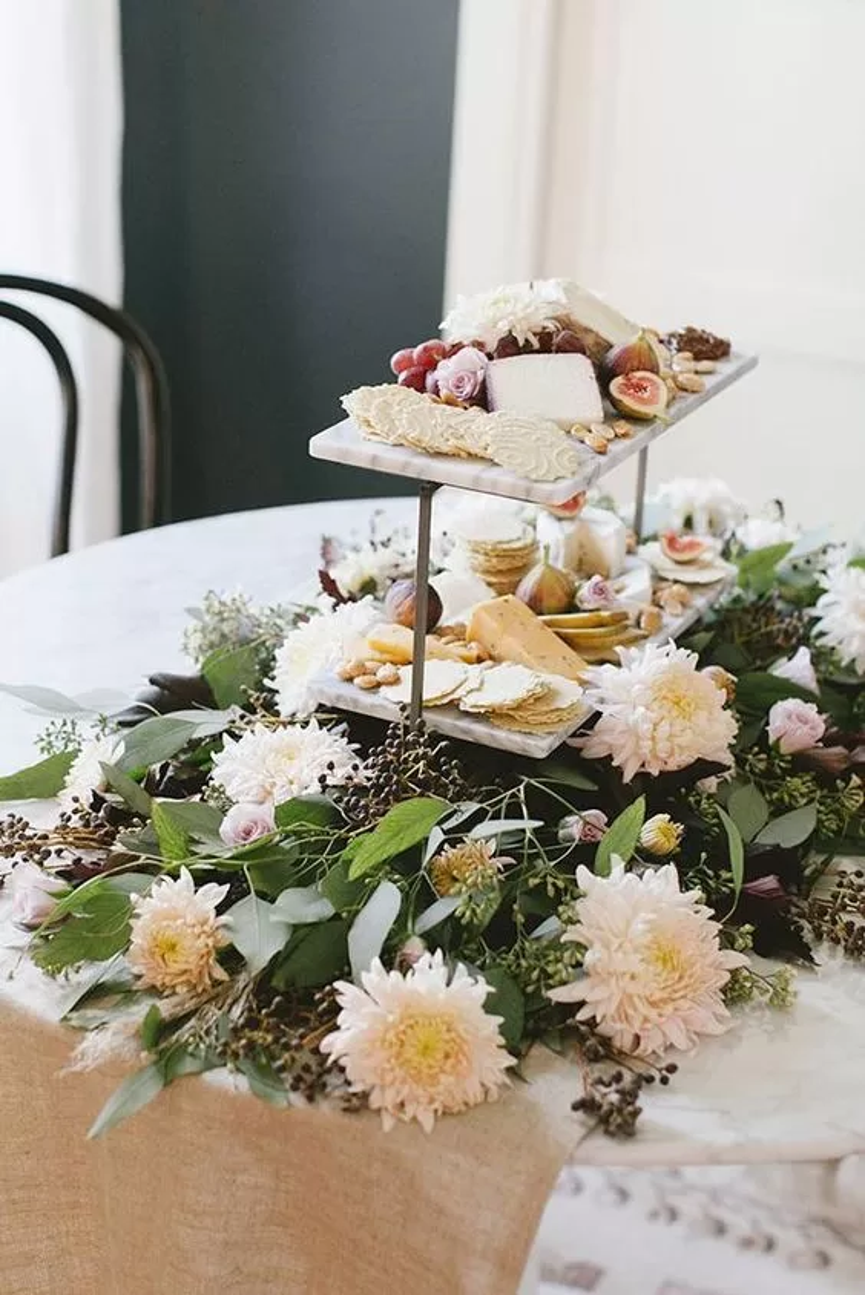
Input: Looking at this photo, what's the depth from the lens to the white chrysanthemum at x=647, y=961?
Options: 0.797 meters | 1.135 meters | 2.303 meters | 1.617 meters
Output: 1.617 meters
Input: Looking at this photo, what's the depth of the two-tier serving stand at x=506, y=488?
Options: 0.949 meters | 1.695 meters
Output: 1.695 meters
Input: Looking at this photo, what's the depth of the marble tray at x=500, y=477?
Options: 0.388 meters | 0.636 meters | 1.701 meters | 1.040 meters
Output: 1.701 meters
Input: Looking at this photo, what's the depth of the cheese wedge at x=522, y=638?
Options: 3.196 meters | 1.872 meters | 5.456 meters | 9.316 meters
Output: 1.872 meters
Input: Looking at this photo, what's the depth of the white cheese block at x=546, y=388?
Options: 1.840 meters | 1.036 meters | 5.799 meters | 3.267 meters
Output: 1.840 meters
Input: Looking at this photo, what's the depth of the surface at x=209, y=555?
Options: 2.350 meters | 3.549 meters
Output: 2.350 meters
